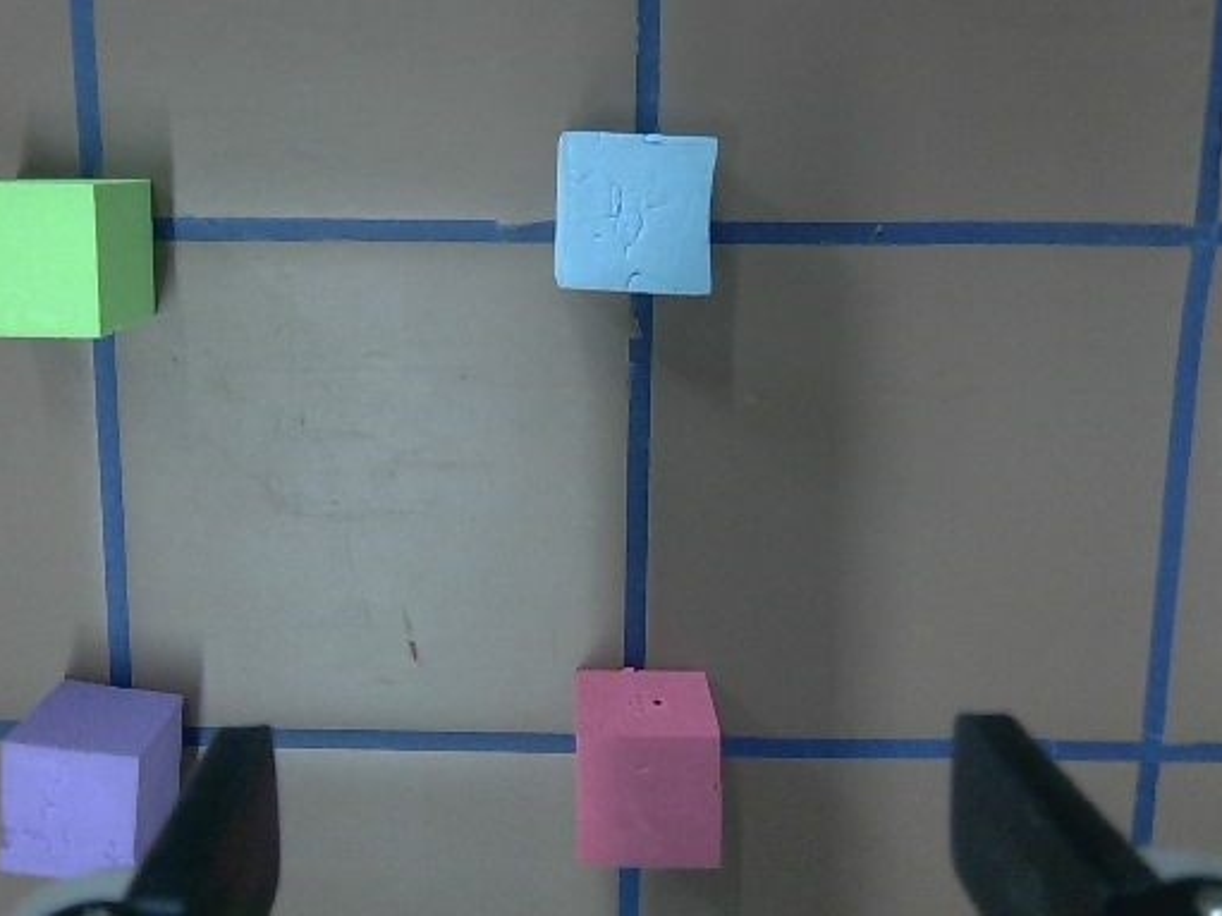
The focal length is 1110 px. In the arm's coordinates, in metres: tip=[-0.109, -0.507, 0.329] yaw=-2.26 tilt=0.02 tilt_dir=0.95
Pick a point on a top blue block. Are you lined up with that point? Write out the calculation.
Top blue block: pixel (634, 192)
Where the gripper would land: (569, 388)
Gap right in the image ≈ 0.025 m
Gap up in the image ≈ 0.085 m
Image right, in the arm's axes = (cos(yaw), sin(yaw)) = (cos(-2.26), sin(-2.26)) = (-0.636, -0.772)
Image up, in the arm's axes = (-sin(yaw), cos(yaw)) = (0.772, -0.636)
Move = gap right × image right + gap up × image up = 0.025 × (-0.636, -0.772) + 0.085 × (0.772, -0.636) = (0.050, -0.073) m
New position = tip + move = (-0.109, -0.507) + (0.050, -0.073) = (-0.059, -0.580) m
Distance to move = √(0.050² + (-0.073)²) = 0.088 m
Lined up (within 0.02 m)? 0.088 ≥ 0.02, so no
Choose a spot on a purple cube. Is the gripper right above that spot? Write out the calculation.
Purple cube: pixel (92, 761)
Where the gripper would land: (569, 388)
Gap right in the image ≈ -0.202 m
Gap up in the image ≈ -0.146 m
Image right, in the arm's axes = (cos(yaw), sin(yaw)) = (cos(-2.26), sin(-2.26)) = (-0.636, -0.772)
Image up, in the arm's axes = (-sin(yaw), cos(yaw)) = (0.772, -0.636)
Move = gap right × image right + gap up × image up = -0.202 × (-0.636, -0.772) + (-0.146) × (0.772, -0.636) = (0.016, 0.249) m
New position = tip + move = (-0.109, -0.507) + (0.016, 0.249) = (-0.093, -0.258) m
Distance to move = √(0.016² + 0.249²) = 0.250 m
Lined up (within 0.02 m)? 0.250 ≥ 0.02, so no
